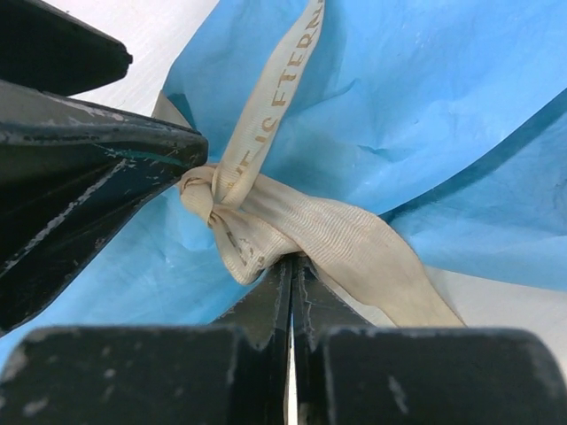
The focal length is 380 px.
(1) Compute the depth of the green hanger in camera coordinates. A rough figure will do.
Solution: I can't spot any green hanger.
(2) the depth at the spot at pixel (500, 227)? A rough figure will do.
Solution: Roughly 131 mm from the viewpoint.
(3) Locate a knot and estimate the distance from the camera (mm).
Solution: (219, 199), 139 mm
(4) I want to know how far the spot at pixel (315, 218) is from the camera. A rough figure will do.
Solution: About 128 mm from the camera.
